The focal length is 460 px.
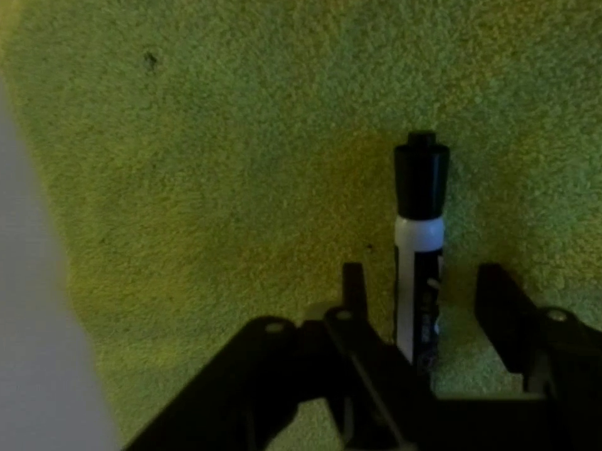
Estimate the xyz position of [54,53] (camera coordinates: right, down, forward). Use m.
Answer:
(-0.101, -0.071, 0.199)

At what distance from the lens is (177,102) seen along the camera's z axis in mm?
186

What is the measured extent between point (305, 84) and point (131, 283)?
13.4 cm

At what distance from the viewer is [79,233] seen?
0.764 feet

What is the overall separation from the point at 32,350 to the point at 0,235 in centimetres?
7.5

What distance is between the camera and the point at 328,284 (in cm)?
19.1

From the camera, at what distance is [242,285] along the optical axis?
0.682 ft

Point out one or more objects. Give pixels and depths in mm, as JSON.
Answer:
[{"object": "yellow-green towel", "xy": [217, 188], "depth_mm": 194}, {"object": "marker", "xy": [420, 232], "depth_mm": 154}]

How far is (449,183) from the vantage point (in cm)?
15.7

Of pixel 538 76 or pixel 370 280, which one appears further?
pixel 370 280

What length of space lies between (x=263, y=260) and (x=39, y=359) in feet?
0.588

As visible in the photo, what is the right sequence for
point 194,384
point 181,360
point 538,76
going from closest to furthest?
point 194,384 → point 538,76 → point 181,360

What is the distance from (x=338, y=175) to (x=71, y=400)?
0.231 m

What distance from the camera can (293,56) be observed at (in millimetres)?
163

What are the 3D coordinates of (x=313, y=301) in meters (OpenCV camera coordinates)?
(0.006, 0.032, 0.196)

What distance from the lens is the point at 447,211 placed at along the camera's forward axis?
161 mm

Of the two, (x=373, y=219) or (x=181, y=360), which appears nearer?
(x=373, y=219)

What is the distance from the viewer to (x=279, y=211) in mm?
187
